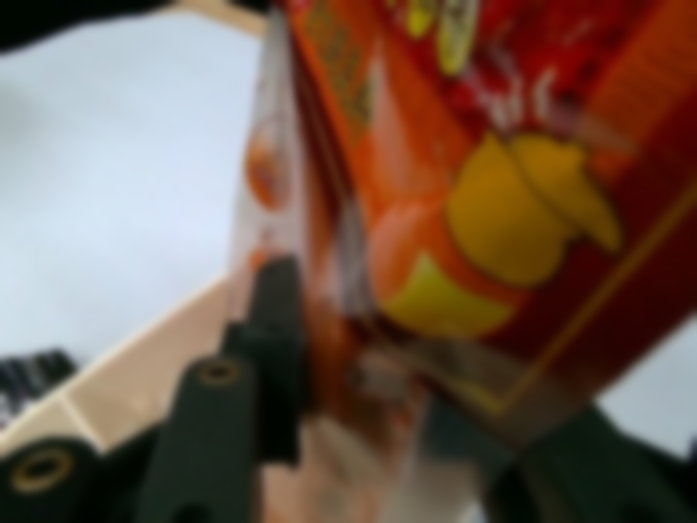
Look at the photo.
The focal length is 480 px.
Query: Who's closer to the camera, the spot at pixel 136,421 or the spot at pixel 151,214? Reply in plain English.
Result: The spot at pixel 136,421 is the nearer one.
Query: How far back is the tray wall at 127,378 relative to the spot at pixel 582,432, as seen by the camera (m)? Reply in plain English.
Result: Around 0.138m, I think.
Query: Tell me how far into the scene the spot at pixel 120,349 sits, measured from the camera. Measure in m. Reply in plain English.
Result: Close to 0.193m.
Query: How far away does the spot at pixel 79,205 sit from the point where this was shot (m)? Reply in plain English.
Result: Roughly 0.330m from the viewpoint.
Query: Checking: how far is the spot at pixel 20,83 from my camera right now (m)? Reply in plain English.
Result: Roughly 0.439m.
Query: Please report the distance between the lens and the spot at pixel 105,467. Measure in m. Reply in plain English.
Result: Around 0.059m.
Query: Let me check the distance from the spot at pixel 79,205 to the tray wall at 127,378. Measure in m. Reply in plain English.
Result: Straight line: 0.187m.
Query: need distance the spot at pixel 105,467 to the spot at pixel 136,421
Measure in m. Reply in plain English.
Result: That's roughly 0.177m.
